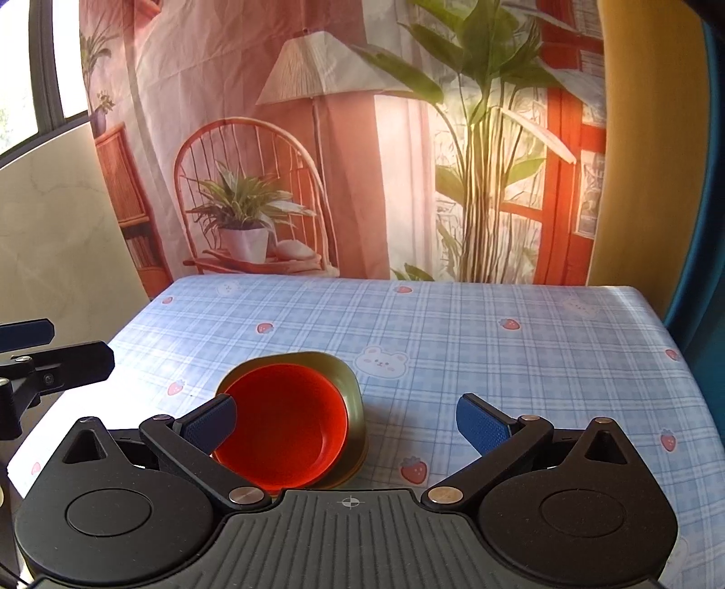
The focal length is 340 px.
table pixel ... 452,326
